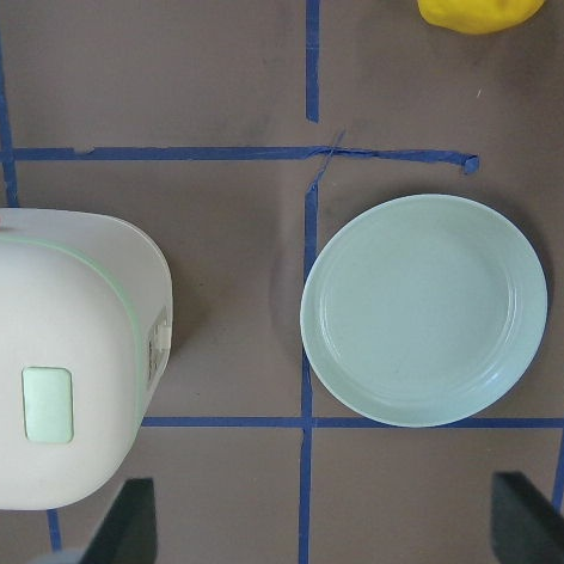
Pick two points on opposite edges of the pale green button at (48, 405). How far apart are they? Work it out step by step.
Physical span: about 2.5 cm
Opposite edges: (24, 405), (72, 405)
Span in pixels = 72 - 24 = 48 px
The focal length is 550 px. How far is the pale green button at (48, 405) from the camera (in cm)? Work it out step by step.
Depth = focal length * physical span / span in pixels = 550 * 2.5 / 48 = 28.6 cm
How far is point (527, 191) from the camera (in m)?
0.444
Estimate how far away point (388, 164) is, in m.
0.440
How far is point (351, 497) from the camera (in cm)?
52.3
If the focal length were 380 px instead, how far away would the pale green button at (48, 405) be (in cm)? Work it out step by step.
Depth = focal length * physical span / span in pixels = 380 * 2.5 / 48 = 19.8 cm
